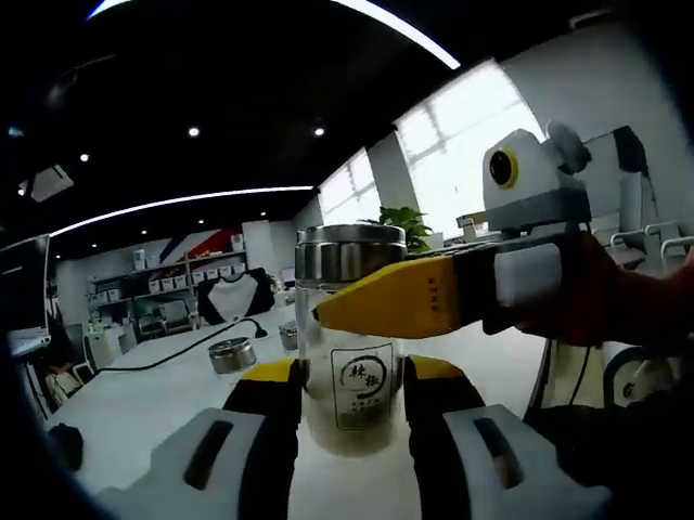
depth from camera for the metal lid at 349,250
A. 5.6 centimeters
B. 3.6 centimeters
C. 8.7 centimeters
C
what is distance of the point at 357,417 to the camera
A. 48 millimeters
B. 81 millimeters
B
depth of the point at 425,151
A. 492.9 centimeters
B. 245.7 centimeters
B
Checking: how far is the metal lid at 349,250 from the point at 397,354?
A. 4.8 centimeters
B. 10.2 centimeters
A
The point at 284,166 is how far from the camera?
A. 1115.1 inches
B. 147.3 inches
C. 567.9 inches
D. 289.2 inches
B
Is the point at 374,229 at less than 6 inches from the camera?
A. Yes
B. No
A
